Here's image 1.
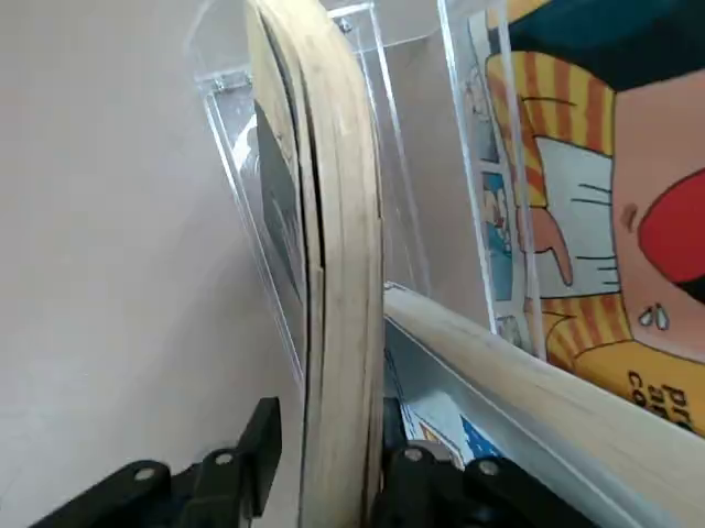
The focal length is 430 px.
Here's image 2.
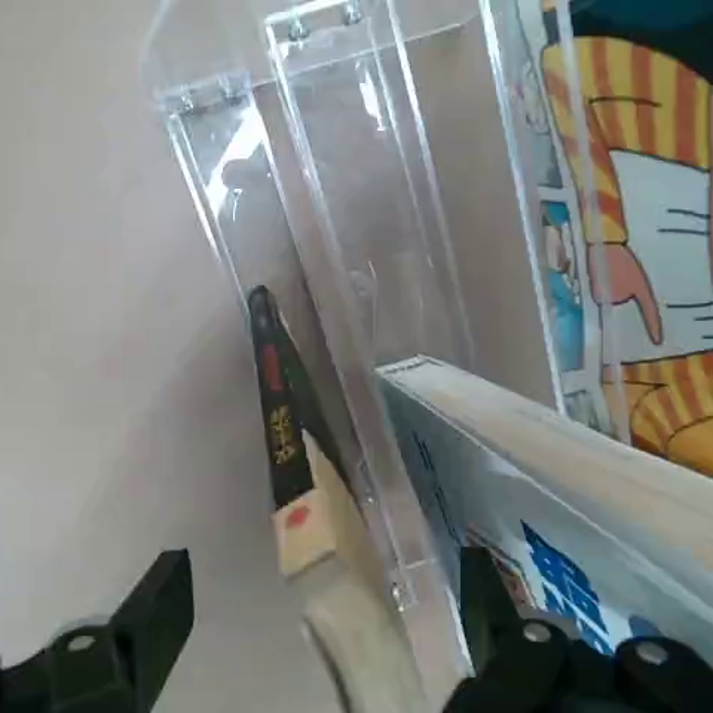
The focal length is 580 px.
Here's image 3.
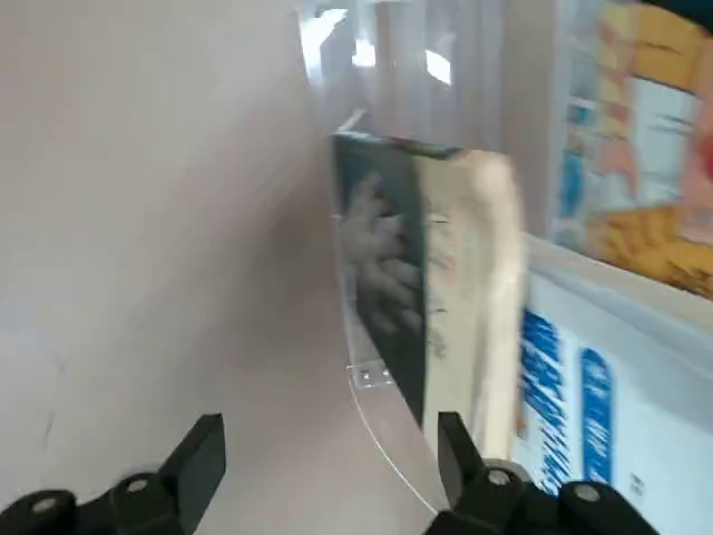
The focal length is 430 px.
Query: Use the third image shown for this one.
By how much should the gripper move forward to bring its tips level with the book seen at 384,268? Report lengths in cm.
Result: 13.5cm.
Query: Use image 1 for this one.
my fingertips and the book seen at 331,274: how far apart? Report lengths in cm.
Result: 7.8cm.
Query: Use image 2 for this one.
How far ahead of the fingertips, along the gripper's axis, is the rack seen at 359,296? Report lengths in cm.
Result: 17.7cm.
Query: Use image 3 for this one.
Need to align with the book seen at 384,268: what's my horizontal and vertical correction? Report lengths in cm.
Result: Right 2.6cm; up 4.0cm.
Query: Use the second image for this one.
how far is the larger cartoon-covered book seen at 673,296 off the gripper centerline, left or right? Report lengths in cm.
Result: Right 7.5cm.
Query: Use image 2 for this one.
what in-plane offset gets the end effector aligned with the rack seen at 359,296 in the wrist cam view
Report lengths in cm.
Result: Right 0.7cm; up 7.0cm.
